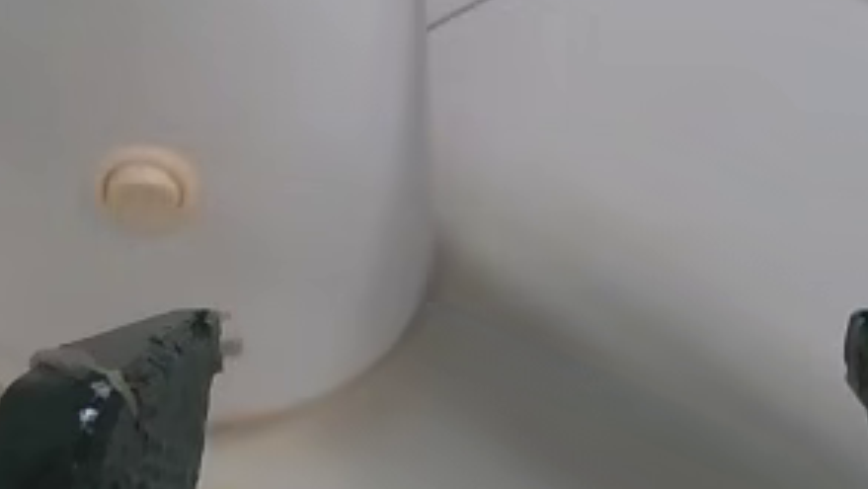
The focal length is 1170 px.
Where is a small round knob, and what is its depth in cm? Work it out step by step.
Location: (152, 182)
Edge pixels: (99, 183), (193, 195)
Apparent size = √((193 - 99)² + (195 - 183)²) = 95 px
Real size ≈ 2.0 cm
Depth = focal length × real size / apparent size = 1170 × 2.0 / 95 = 24.6 cm
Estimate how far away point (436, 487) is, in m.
0.283
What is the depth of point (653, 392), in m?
0.312
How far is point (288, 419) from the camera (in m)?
0.295
